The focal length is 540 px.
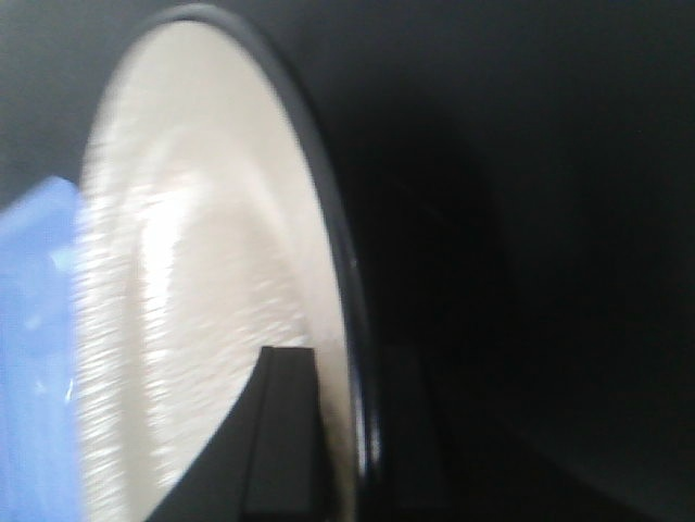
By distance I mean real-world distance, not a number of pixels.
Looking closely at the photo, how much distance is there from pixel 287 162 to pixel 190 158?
0.062 metres

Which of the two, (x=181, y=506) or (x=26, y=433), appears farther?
(x=26, y=433)

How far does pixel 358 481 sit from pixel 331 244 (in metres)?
0.042

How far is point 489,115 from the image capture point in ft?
0.542

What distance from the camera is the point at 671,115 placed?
0.135 metres

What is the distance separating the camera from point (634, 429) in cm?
15.0

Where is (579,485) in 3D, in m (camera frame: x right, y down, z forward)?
(0.027, 0.028, 0.063)

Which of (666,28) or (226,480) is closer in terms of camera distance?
(226,480)

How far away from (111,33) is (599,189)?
0.983 ft

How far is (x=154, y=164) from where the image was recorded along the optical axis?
19.5cm

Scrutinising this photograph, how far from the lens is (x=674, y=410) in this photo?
144 mm

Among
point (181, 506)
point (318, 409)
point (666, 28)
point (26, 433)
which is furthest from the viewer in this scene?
point (26, 433)

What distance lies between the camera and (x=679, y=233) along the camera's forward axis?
0.473ft

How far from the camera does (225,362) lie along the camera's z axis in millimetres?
185

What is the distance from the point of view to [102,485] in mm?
219

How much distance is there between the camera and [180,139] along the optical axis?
0.179 meters

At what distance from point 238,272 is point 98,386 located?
0.328ft

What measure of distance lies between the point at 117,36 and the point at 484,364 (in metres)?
0.286

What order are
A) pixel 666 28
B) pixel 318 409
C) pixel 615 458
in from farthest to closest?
pixel 615 458
pixel 666 28
pixel 318 409

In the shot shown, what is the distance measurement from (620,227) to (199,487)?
133 mm

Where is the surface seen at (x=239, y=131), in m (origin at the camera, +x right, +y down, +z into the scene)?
(-0.030, -0.032, 0.152)

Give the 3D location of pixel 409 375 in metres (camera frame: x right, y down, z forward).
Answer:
(0.011, 0.022, 0.090)

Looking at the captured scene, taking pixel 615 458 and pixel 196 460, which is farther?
pixel 615 458
